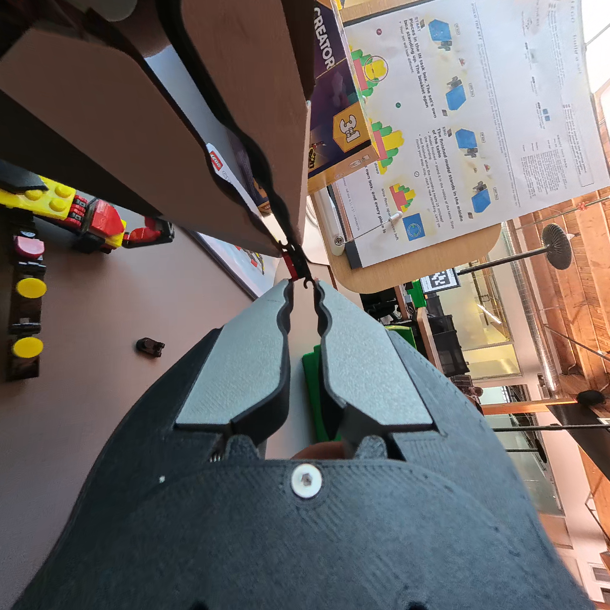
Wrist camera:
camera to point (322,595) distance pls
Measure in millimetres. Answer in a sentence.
Looking through the camera, point (322,595) is about 37 millimetres away.
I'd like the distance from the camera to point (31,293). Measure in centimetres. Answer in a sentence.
Measured from the camera, point (31,293) is 10.2 centimetres away.
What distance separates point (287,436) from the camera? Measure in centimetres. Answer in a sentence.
Point (287,436) appears at a camera distance of 24.5 centimetres.
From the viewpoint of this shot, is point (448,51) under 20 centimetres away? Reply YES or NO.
NO
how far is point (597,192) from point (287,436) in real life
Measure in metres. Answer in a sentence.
Going straight from point (287,436) to point (597,192) covers 5.675 metres.
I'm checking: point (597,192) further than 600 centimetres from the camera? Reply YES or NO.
NO
